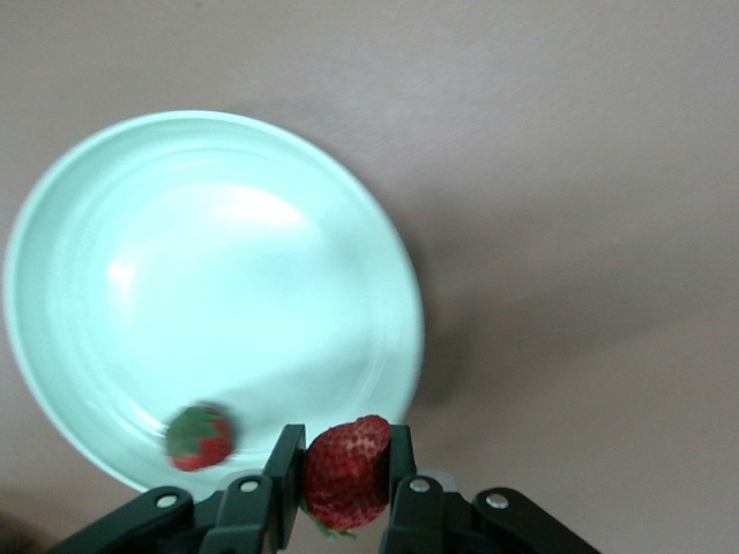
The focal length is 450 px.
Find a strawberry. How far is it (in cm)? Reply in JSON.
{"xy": [345, 471], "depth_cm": 13.4}
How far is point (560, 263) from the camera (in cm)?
21.4
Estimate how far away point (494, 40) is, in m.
0.19
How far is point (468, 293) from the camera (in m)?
0.22
